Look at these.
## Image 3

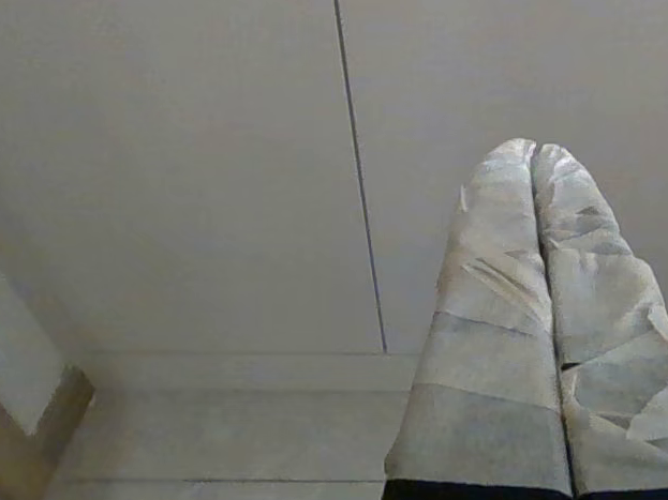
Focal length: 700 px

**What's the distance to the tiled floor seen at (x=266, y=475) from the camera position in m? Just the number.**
1.173

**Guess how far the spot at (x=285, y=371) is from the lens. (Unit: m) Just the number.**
1.259

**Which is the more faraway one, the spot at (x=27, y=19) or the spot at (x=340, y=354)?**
spot at (x=340, y=354)

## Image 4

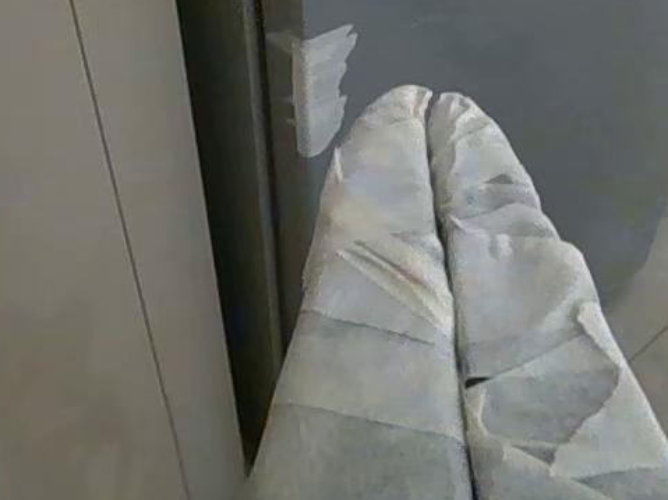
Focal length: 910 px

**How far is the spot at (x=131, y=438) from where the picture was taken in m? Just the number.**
0.836

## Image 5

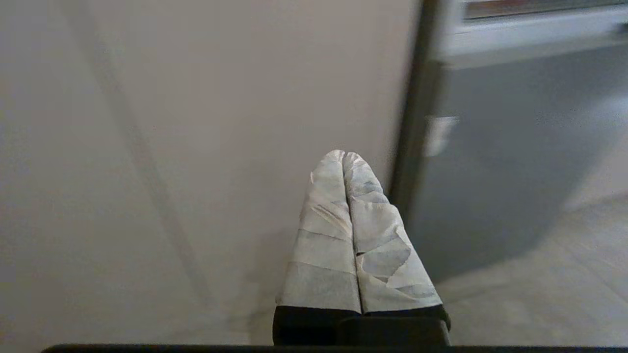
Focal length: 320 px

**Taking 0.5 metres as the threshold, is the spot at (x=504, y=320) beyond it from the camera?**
yes

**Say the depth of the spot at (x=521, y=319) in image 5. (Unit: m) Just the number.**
0.952

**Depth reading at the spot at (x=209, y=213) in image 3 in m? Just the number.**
0.988

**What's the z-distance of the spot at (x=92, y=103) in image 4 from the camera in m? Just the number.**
0.584

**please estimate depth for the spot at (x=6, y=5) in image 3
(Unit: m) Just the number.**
0.789

